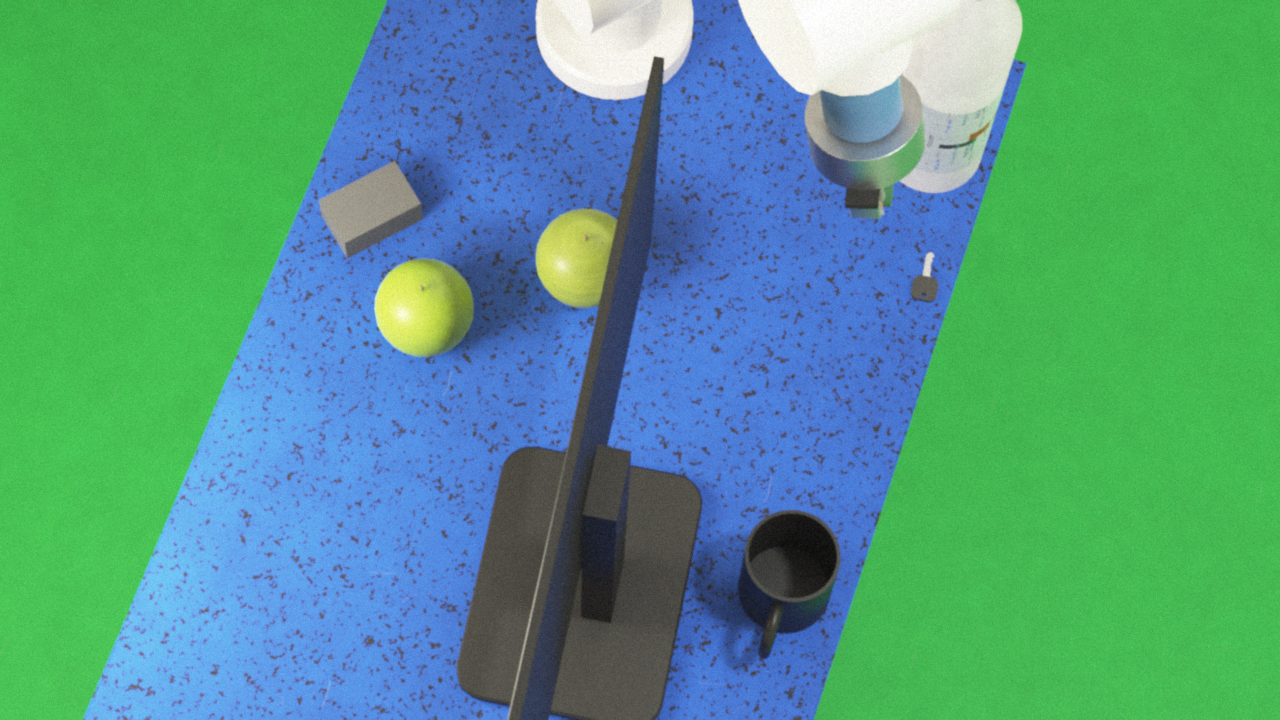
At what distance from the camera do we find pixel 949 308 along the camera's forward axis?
10.154 ft

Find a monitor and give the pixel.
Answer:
(587, 527)

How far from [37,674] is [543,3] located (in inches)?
37.60

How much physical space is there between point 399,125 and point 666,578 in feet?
1.554

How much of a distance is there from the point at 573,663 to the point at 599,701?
0.124 feet

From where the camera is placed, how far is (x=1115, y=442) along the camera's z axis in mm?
3043

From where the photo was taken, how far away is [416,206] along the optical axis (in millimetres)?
2392

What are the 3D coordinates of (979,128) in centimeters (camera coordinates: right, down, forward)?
(28.3, -19.3, 234.2)

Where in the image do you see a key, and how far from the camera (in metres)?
(925, 283), 2.409 metres

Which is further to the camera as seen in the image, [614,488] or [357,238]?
[357,238]

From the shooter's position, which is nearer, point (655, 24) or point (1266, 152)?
point (655, 24)

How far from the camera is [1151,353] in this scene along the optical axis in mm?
3082

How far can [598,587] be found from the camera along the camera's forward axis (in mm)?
2200

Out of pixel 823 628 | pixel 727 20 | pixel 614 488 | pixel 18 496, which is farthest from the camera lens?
pixel 18 496

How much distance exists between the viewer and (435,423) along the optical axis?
2.356 m

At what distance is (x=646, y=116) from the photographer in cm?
196.4

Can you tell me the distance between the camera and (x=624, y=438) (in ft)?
7.727

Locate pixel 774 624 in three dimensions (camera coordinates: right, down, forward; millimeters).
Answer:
(106, 209, 2217)

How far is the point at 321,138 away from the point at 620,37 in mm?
808
